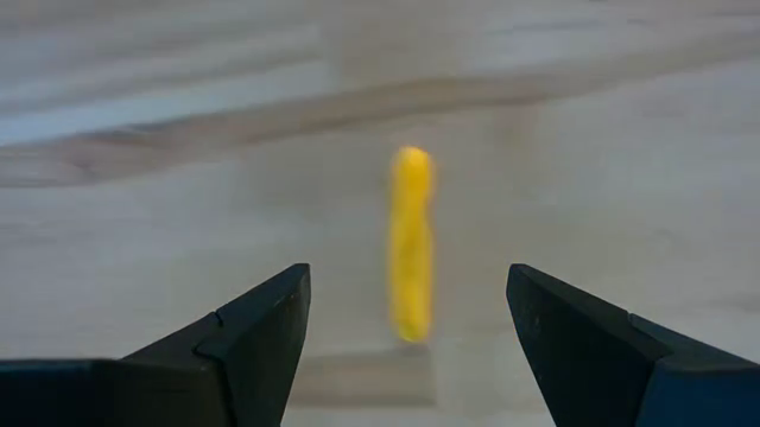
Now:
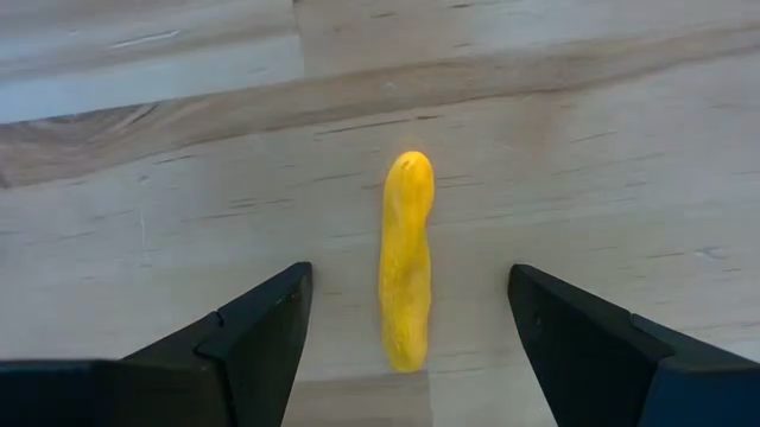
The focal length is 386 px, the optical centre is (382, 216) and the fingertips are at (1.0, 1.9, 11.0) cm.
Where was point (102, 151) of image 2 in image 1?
[166, 151]
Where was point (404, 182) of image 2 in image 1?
[407, 173]
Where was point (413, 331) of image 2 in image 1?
[417, 303]
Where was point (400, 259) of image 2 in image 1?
[404, 239]
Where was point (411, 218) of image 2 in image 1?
[413, 203]
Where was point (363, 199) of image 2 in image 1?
[374, 188]
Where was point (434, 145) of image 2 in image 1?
[433, 144]
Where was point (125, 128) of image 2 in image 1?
[186, 134]
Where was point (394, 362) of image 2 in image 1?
[401, 333]
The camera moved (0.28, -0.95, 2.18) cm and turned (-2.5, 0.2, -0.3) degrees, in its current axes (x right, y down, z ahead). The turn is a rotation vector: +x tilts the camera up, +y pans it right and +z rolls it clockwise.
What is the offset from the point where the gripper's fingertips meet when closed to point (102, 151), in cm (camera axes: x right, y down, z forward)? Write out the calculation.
Same point in image 1: (166, 151)
Lens distortion: small
With the camera's turn undone = (166, 151) rotated by (2.5, -0.2, 0.3) degrees = (163, 132)
Shift in x = 163 − 102 = 61 px
Pixels from centre = 163 − 382 = -219 px
Depth = (focal length × move right − pixels from centre × move ahead) / shift = (386 × 0.28 − (-219) × 2.18) / 61 = (108.08 − (-477.42)) / 61 = 585.5 / 61 = 9.6 cm
Right of the camera ≈ -7.1 cm
Down from the camera ≈ -1.7 cm
From the fingertips = (right, down, depth) − fingertips = (-7.1, -1.7, 9.6) − (1.0, 1.9, 11.0) = (-8.1, -3.6, -1.4) cm
If I closed now, would that point be between the fingertips? no
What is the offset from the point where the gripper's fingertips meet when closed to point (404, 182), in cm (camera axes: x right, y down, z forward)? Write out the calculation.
Same point in image 1: (407, 173)
Lens distortion: small
With the camera's turn undone = (407, 173) rotated by (2.5, -0.2, 0.3) degrees = (406, 156)
Shift in y = 156 − 182 = -26 px
Pixels from centre = 156 − 216 = -60 px
Depth = (focal length × move down − pixels from centre × move ahead) / shift = (386 × (-0.95) − (-60) × 2.18) / (-26) = (-366.7 − (-130.8)) / (-26) = -235.9 / (-26) = 9.1 cm
Right of the camera = (x − centre x) × depth / focal length = (404 − 382) × 9.1 / 386 = 0.5 cm
Down from the camera = (y − centre y) × depth / focal length = (182 − 216) × 9.1 / 386 = -0.8 cm
From the fingertips = (right, down, depth) − fingertips = (0.5, -0.8, 9.1) − (1.0, 1.9, 11.0) = (-0.5, -2.7, -1.9) cm
If I closed now, would that point be between the fingertips? no
